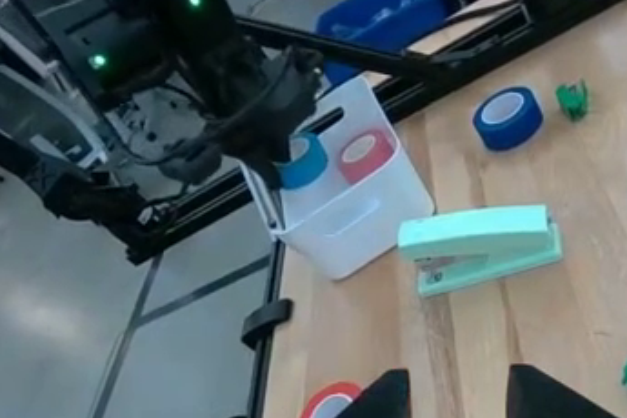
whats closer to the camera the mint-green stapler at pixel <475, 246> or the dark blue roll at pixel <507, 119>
The mint-green stapler.
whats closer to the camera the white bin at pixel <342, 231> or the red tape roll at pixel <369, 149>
The white bin.
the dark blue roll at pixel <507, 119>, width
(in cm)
6.0 cm.
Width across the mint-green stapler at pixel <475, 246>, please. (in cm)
5.6 cm.
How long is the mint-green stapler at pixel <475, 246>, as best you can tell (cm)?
10.7 cm.
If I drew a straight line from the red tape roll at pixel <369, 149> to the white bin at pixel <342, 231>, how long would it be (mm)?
128 mm.
